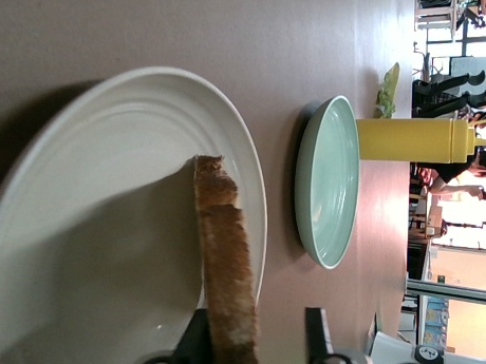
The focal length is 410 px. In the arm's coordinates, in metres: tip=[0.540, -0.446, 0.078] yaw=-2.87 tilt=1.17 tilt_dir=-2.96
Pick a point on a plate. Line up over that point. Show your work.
Plate: pixel (85, 274)
Where the gripper would land: (113, 298)
Offset right in the image ~ -0.014 m
Offset up in the image ~ 0.018 m
Image right, in the arm's axes = (cos(yaw), sin(yaw)) = (cos(-2.87), sin(-2.87)) = (-0.963, -0.268)
Image up, in the arm's axes = (-sin(yaw), cos(yaw)) = (0.268, -0.963)
Move = offset right * image right + offset up * image up = -0.014 * (-0.963, -0.268) + 0.018 * (0.268, -0.963) = (0.018, -0.014) m
New position = tip + move = (0.540, -0.446) + (0.018, -0.014) = (0.558, -0.460) m
Distance to move = sqrt(0.018**2 + (-0.014)**2) = 0.023 m
Lined up already (within 0.02 m)? 0.023 >= 0.02, so no
